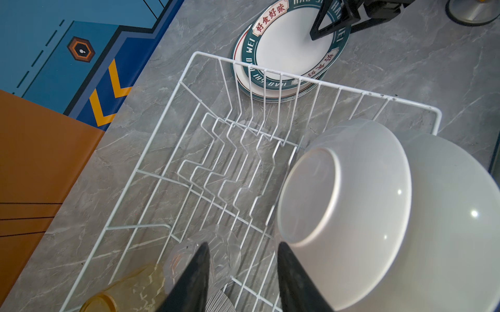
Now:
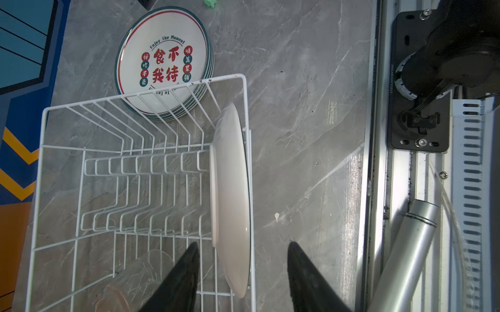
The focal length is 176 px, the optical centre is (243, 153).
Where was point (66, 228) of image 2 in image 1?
[129, 165]
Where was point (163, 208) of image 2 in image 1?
[232, 181]
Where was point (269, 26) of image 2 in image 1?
[392, 50]
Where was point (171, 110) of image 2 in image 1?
[275, 95]
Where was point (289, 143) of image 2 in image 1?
hidden
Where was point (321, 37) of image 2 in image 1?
[449, 76]
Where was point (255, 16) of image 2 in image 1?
[379, 37]
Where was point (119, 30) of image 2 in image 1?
[236, 11]
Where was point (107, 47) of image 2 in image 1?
[220, 22]
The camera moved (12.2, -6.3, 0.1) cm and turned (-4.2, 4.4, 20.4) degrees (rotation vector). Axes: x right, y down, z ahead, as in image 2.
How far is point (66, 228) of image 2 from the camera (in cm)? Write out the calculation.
Same point in image 1: (129, 165)
Lens distortion: small
Corrected for the turn = (129, 165) rotated by (4.2, -4.4, -20.4) degrees = (120, 196)
Parallax in x = 120 − 66 = 54 px
Pixels from centre = 120 − 243 = -123 px
Depth = (focal length × move right − pixels from centre × move ahead) / parallax = (176 × 12.2 − (-123) × 0.1) / 54 = (2147.2 − (-12.3)) / 54 = 2159.5 / 54 = 40.0 cm
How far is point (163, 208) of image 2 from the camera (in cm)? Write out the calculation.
Same point in image 1: (232, 181)
Lens distortion: small
Corrected for the turn = (232, 181) rotated by (4.2, -4.4, -20.4) degrees = (227, 173)
Parallax in x = 227 − 163 = 64 px
Pixels from centre = 227 − 243 = -16 px
Depth = (focal length × move right − pixels from centre × move ahead) / parallax = (176 × 12.2 − (-16) × 0.1) / 64 = (2147.2 − (-1.6)) / 64 = 2148.8 / 64 = 33.6 cm
